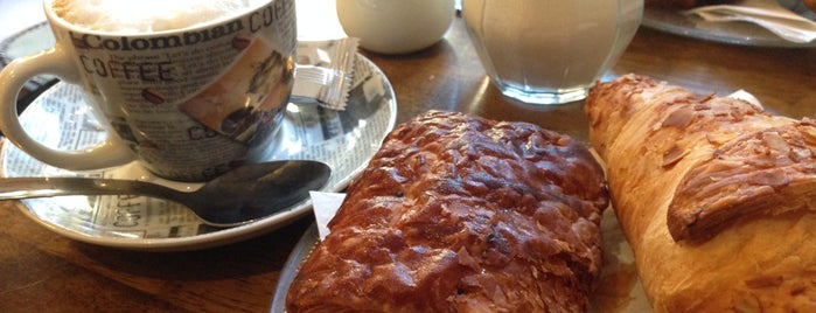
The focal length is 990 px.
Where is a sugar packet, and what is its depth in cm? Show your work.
Location: (325, 71)
Endpoints: (313, 101), (340, 39)
Size in the image = √((340 - 313)² + (101 - 39)²) = 68 px
True size ≈ 2.9 cm
Distance from the camera = focal length · true size / size in the image = 990 · 2.9 / 68 = 42.2 cm
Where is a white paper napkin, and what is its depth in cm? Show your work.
Location: (325, 209)
Endpoints: (320, 238), (328, 193)
Size in the image = √((328 - 320)² + (238 - 193)²) = 46 px
True size ≈ 1.5 cm
Distance from the camera = focal length · true size / size in the image = 990 · 1.5 / 46 = 32.3 cm
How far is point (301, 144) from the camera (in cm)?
38.6
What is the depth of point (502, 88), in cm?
42.2
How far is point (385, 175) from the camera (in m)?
0.297
